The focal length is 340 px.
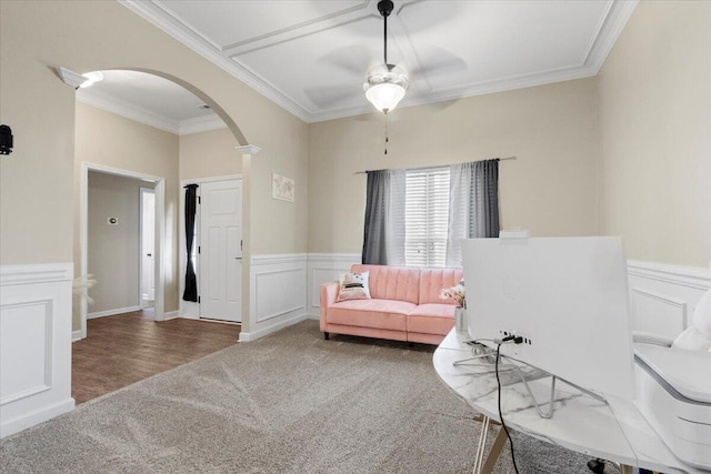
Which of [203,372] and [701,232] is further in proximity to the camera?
[203,372]

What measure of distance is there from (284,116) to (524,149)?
3121mm

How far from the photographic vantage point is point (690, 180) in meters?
1.94

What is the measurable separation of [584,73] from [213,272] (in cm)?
540

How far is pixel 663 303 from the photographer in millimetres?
2297

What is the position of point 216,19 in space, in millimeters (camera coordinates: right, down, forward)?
(-1222, -1909, 2998)

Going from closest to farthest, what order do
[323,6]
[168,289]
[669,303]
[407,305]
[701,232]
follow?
[701,232], [669,303], [323,6], [407,305], [168,289]

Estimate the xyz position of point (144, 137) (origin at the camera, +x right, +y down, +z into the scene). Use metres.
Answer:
(-3.06, -1.45, 4.97)

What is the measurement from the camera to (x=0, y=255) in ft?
6.60

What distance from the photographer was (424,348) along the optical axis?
3.75 m

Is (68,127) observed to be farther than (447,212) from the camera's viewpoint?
No

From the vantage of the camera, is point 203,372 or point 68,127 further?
point 203,372

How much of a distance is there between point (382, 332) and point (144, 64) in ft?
11.0

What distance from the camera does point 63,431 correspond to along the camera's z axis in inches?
81.7

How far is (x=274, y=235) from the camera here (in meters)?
4.49

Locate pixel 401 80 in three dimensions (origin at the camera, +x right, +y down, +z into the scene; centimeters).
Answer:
(42, -144, 315)

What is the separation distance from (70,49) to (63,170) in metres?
0.83

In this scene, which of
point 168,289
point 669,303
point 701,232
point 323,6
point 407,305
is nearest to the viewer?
point 701,232

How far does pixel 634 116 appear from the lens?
2691 millimetres

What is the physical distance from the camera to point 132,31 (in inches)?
108

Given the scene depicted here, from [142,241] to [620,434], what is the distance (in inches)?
277

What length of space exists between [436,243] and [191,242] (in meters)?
3.69

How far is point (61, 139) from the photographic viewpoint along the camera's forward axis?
7.57 ft
